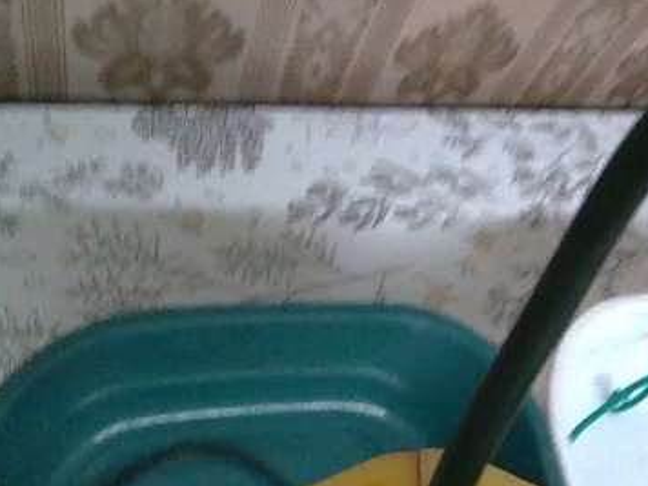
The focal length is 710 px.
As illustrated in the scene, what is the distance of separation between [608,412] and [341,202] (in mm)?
149

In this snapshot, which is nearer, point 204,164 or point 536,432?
point 536,432

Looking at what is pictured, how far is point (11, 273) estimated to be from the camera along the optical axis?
0.266 metres

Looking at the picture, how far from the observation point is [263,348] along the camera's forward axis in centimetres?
22.8

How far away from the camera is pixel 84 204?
285 millimetres

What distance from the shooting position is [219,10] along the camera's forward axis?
0.293 m

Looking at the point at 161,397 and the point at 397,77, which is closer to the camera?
the point at 161,397

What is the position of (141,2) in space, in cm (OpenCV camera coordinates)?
(-7.1, -9.4, 28.3)

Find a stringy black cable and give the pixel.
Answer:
[546,319]

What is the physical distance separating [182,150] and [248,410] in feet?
0.381

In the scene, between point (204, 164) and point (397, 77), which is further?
point (397, 77)

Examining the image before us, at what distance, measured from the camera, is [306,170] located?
1.052ft

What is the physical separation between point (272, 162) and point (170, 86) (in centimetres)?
6.0

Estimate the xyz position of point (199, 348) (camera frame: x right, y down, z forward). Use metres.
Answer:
(-0.037, 0.032, 0.219)

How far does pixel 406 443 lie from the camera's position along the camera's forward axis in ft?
0.870

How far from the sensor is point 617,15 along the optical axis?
0.345 metres

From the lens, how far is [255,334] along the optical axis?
0.717ft

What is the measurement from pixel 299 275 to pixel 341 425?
64 mm
